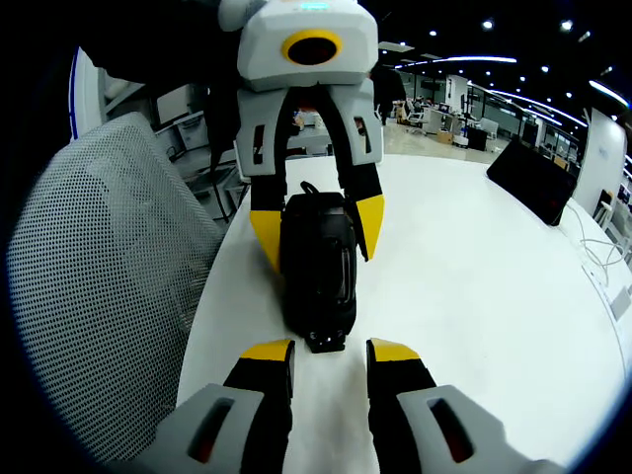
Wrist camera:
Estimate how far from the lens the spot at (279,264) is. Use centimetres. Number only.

14.4

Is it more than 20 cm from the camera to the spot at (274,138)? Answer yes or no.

No.

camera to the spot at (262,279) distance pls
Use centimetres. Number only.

19.1

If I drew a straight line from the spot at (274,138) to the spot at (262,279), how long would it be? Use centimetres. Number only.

12.7

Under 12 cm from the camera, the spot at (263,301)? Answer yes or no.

No.

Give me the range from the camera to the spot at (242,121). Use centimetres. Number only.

11.2

